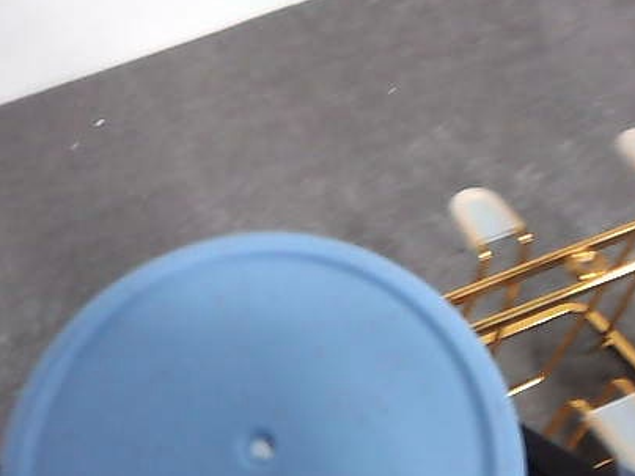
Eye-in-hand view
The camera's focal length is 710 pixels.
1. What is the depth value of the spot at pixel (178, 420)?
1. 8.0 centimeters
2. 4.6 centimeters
1
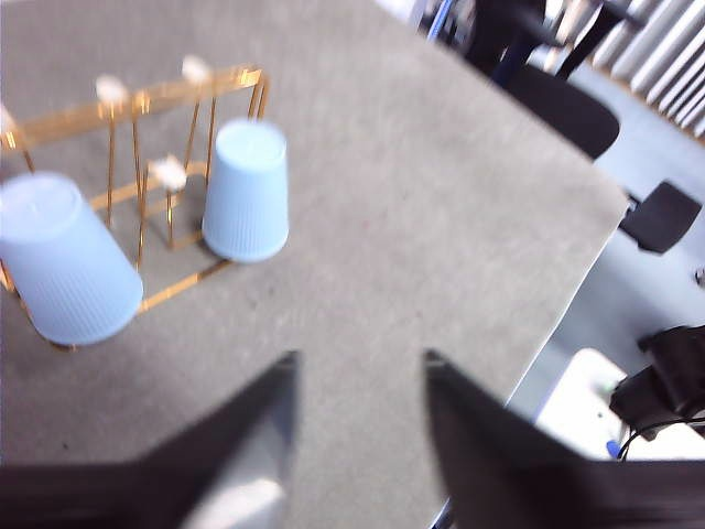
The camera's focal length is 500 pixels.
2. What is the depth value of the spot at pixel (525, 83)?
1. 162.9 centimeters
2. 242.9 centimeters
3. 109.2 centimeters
1
